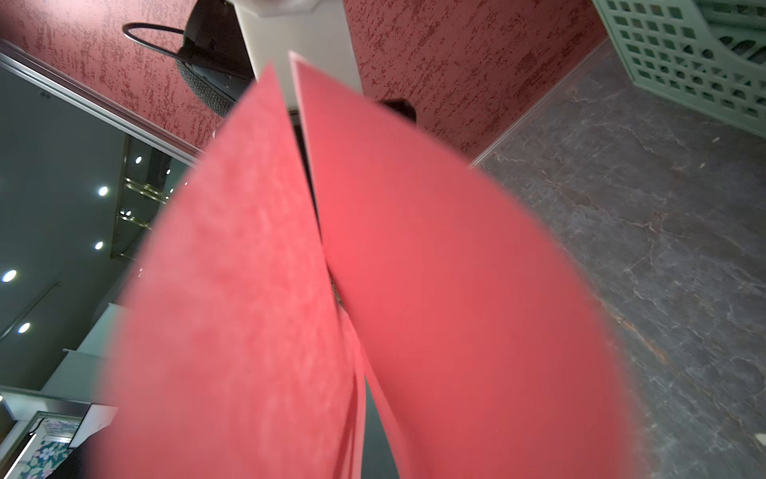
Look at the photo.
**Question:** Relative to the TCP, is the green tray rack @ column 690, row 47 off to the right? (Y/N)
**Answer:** Y

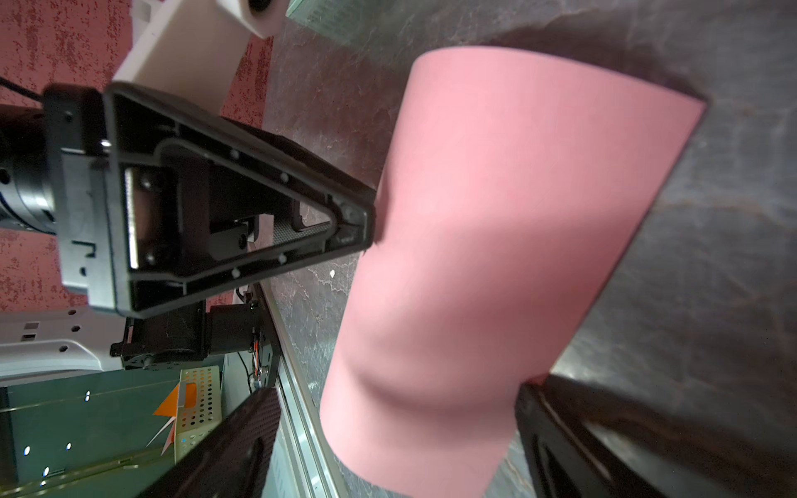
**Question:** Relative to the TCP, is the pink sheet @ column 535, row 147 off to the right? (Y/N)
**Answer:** Y

